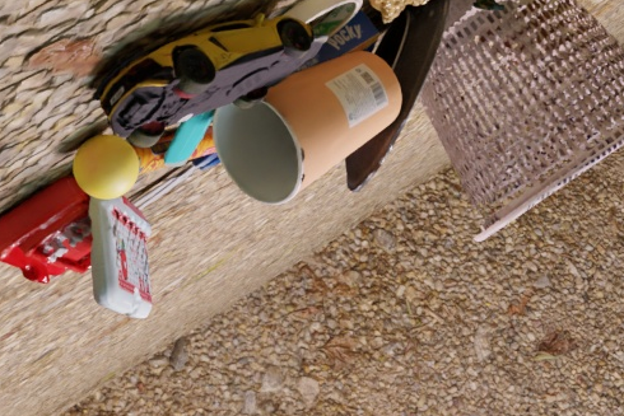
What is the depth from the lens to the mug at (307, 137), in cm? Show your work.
Opposite edges: (224, 167), (400, 85)
Actual size across the view ≈ 13.2 cm
Apparent size = sqrt((400 - 224)^2 + (167 - 85)^2) = 194 px
Focal length ≈ 1170 px
Depth = focal length * actual size / apparent size = 1170 * 13.2 / 194 = 79.6 cm
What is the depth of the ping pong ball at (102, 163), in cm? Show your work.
Opposite edges: (72, 165), (140, 165)
Actual size across the view ≈ 4.2 cm
Apparent size = 140 - 72 = 68 px
Depth = focal length * actual size / apparent size = 1170 * 4.2 / 68 = 72.3 cm
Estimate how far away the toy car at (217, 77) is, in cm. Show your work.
Opposite edges: (110, 128), (337, 24)
Actual size across the view ≈ 14.4 cm
Apparent size = sqrt((337 - 110)^2 + (128 - 24)^2) = 250 px
Depth = focal length * actual size / apparent size = 1170 * 14.4 / 250 = 67.4 cm
